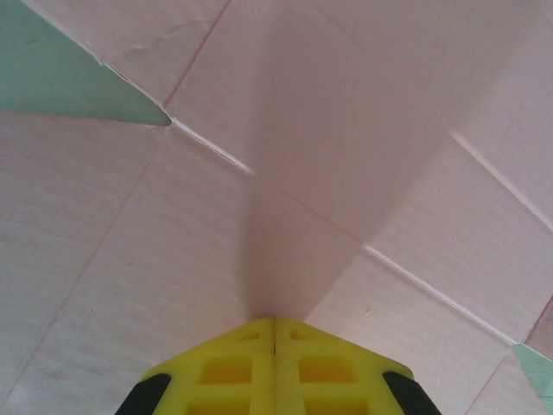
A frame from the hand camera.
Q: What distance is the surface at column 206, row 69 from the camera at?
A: 7.6 cm
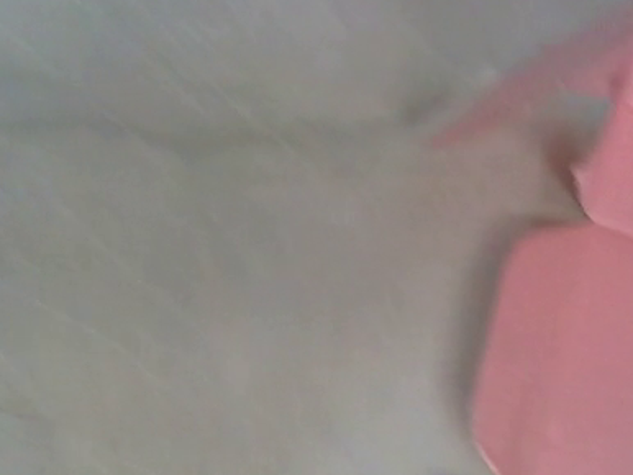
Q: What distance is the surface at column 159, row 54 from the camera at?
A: 19.1 cm
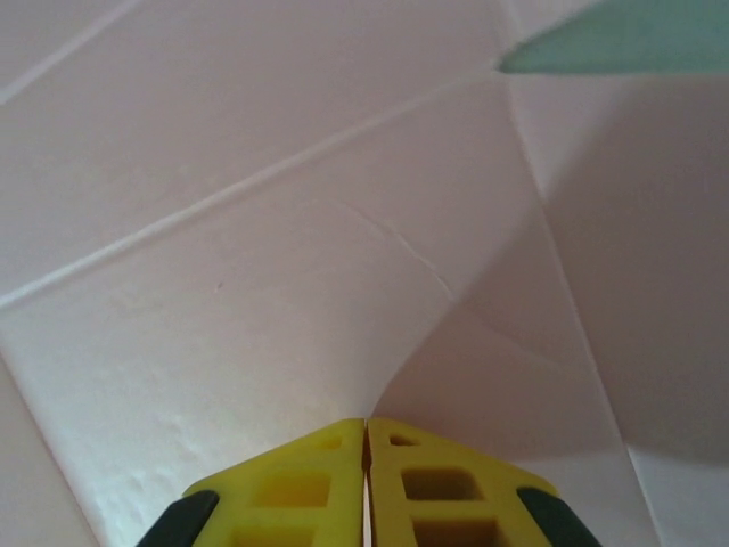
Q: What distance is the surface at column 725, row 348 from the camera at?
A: 7.2 cm
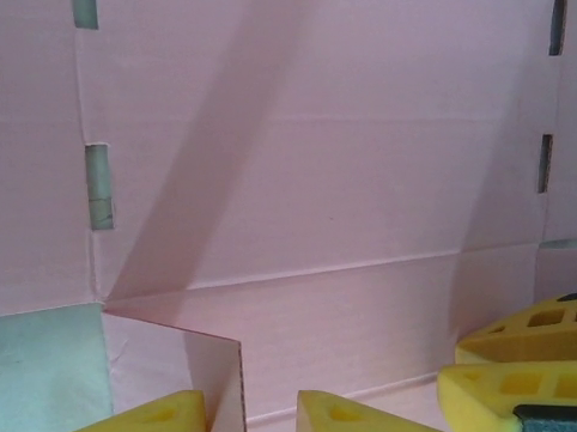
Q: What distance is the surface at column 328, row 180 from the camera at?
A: 13.6 cm
